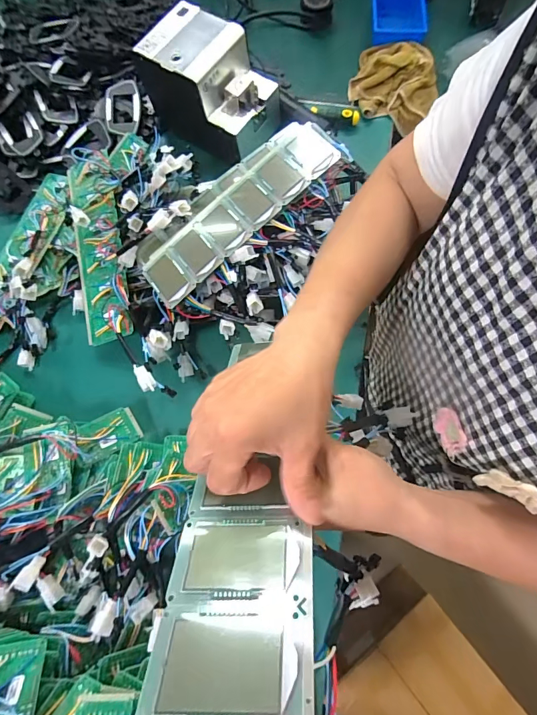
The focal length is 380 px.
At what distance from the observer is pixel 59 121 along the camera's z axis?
2.227 ft

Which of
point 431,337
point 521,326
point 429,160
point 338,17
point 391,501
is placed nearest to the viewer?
point 521,326

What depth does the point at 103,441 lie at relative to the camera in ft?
1.67

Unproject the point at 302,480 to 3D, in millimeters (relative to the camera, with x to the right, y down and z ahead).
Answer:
(23, 75, 233)

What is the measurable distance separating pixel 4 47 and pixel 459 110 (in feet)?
2.74

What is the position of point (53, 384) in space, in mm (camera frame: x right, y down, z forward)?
(-314, 38, 586)

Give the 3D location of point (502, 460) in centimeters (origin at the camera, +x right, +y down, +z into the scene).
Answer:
(15.8, 6.8, 24.4)

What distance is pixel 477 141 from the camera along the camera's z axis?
0.24 m

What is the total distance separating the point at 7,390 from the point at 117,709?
1.351 feet

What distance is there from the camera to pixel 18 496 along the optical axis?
0.45 meters

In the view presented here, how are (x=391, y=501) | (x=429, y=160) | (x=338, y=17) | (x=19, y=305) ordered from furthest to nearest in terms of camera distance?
(x=338, y=17) > (x=19, y=305) > (x=429, y=160) > (x=391, y=501)

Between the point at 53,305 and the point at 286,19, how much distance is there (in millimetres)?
682

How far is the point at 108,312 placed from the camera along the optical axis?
0.55 meters

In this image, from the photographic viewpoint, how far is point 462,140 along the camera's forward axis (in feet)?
0.81

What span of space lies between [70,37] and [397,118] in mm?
608

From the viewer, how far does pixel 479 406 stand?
257mm

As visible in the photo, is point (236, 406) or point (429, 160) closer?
point (236, 406)

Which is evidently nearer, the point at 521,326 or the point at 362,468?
the point at 521,326

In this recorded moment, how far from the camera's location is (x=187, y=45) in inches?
22.05

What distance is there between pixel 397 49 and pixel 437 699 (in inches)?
54.46

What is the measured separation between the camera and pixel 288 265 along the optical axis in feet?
1.62

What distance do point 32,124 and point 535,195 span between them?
2.563 ft
